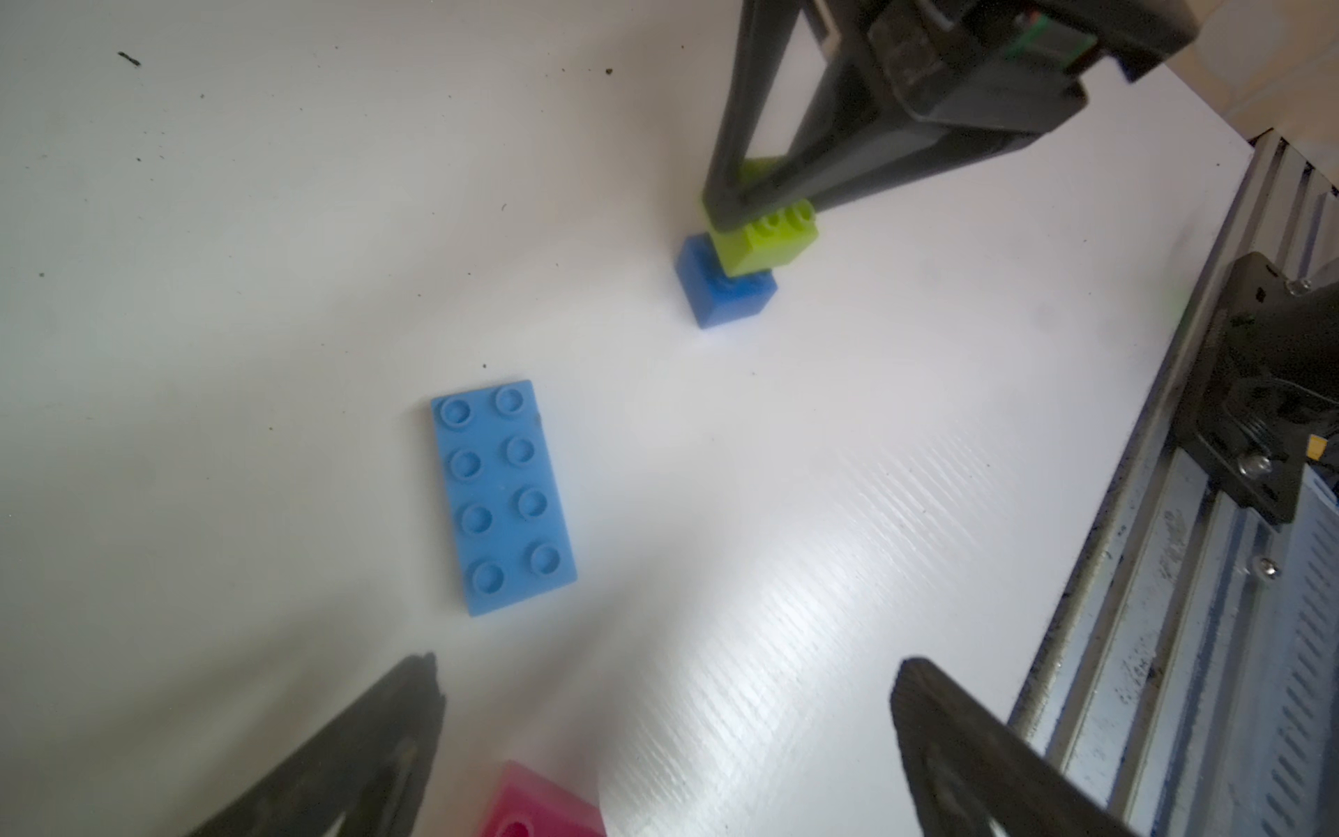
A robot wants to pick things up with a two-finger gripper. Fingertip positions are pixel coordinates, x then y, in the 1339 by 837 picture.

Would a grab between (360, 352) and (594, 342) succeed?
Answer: No

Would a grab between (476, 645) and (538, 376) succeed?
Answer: Yes

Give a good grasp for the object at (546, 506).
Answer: [[416, 521], [585, 474]]

